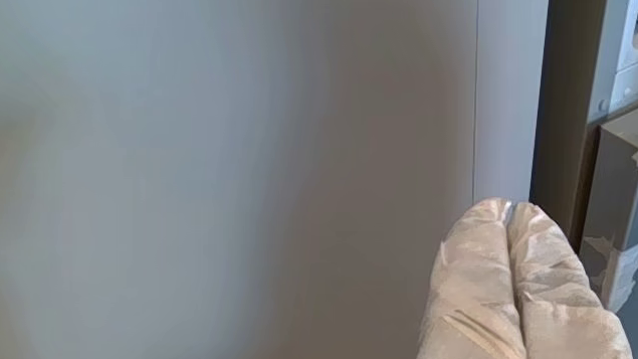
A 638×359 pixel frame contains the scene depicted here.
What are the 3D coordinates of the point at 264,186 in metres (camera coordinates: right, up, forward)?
(-0.032, -0.005, 0.418)

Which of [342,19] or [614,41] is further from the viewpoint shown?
[614,41]

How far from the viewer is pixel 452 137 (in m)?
0.477

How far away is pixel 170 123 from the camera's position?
367 mm

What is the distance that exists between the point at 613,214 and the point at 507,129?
125 millimetres

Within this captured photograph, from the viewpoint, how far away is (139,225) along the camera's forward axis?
1.281ft

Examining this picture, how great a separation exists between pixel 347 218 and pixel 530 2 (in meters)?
0.196

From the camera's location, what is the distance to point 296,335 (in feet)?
1.661

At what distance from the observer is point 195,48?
1.158 ft

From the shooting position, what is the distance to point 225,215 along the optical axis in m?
0.415

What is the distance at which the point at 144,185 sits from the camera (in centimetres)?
37.9

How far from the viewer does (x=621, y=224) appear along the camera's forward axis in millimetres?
522

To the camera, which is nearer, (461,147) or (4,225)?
(4,225)

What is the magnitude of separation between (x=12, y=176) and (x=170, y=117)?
77 mm

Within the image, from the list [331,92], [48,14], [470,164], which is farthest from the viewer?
[470,164]

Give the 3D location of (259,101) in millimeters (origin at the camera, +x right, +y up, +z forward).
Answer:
(-31, 43, 386)

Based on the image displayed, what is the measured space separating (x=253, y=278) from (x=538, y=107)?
0.924 ft

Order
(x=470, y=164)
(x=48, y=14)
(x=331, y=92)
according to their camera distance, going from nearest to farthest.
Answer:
(x=48, y=14)
(x=331, y=92)
(x=470, y=164)

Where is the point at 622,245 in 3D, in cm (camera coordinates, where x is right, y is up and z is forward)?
(25.9, -5.5, 52.9)

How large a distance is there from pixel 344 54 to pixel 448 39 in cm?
7.8

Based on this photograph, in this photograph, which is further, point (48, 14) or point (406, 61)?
point (406, 61)

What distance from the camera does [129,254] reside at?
0.398 m

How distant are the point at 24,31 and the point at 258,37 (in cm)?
10.5
